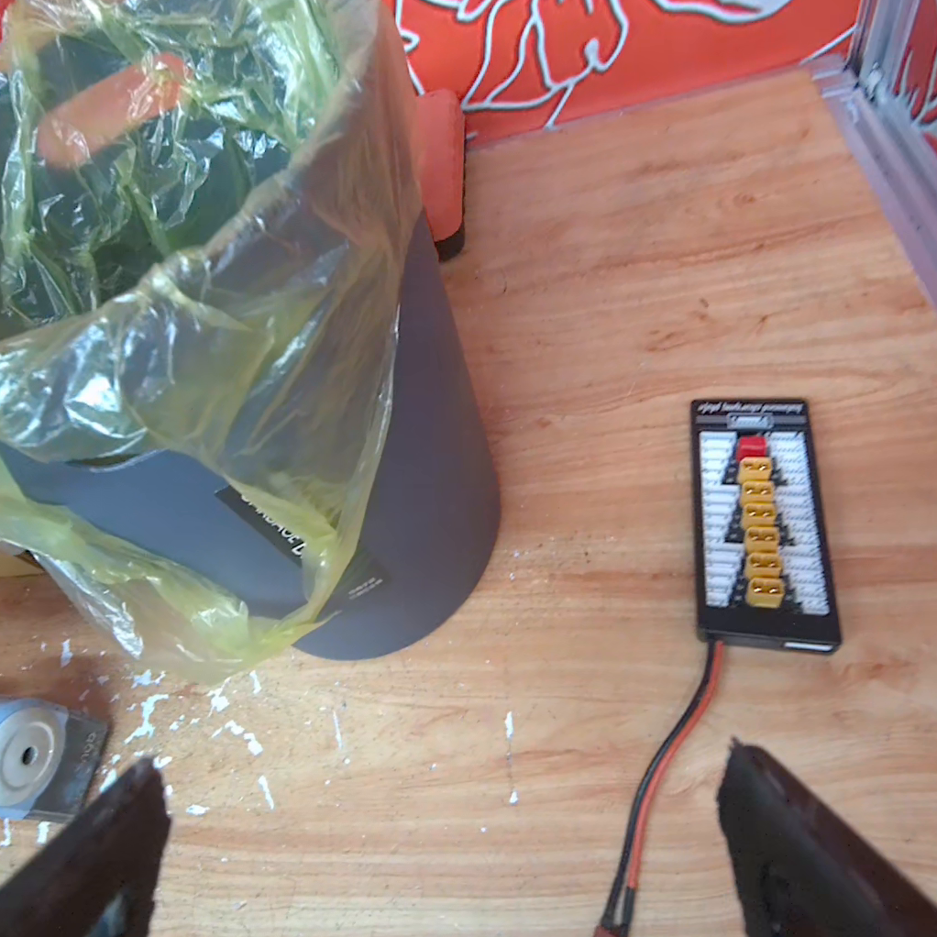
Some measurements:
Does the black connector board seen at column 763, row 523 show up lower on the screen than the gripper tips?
No.

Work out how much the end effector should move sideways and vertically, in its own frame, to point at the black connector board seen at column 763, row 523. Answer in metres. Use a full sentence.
In the gripper frame, pointing the fingers straight at the black connector board seen at column 763, row 523 calls for a shift of 0.176 m right and 0.108 m down.

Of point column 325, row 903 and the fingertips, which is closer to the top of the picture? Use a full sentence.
The fingertips are nearer the top of the picture than point column 325, row 903.

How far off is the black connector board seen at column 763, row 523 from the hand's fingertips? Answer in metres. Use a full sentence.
The gap between the jaw tips and the black connector board seen at column 763, row 523 is about 0.306 m.

